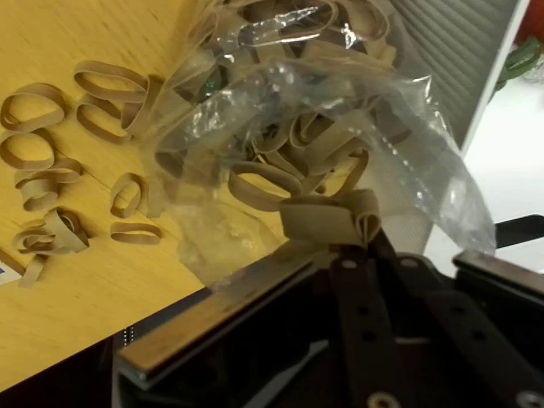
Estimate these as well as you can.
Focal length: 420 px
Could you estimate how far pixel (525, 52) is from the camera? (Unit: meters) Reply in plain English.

Pixel (525, 52) lies at roughly 0.319 meters from the camera.

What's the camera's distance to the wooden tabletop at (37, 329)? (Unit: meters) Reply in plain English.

The wooden tabletop at (37, 329) appears at a camera distance of 0.551 meters.

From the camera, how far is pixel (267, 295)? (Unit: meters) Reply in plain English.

In this image, the depth of pixel (267, 295) is roughly 0.111 meters.

